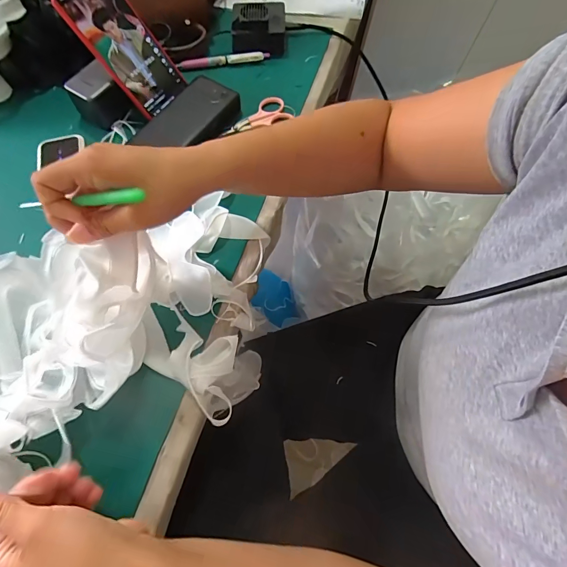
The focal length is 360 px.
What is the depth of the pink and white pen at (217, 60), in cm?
51.0
